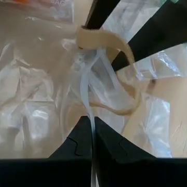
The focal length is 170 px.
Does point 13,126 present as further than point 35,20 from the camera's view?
No

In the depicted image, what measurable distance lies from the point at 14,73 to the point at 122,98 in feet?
0.331

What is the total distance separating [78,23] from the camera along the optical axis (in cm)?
17.6

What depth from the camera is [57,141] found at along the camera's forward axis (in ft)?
0.428

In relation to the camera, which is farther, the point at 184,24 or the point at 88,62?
the point at 88,62

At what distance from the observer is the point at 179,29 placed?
12.6 cm

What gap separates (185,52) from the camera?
9.22 inches

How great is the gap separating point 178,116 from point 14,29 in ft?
0.617

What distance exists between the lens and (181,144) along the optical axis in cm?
18.2

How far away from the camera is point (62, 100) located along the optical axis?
14.3 cm

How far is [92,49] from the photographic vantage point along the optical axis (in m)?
0.167

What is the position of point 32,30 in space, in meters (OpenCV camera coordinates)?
(-0.057, -0.059, 0.151)

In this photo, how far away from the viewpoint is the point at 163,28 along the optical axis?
0.434 ft

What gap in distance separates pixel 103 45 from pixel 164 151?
11.8 cm

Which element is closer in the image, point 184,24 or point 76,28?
point 184,24

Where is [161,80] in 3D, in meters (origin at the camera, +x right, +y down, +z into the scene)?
(0.076, -0.015, 0.199)

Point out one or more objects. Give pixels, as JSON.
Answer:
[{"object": "tan band", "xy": [108, 44]}, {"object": "clear bag", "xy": [12, 93]}]

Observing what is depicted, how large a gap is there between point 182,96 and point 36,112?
166 mm
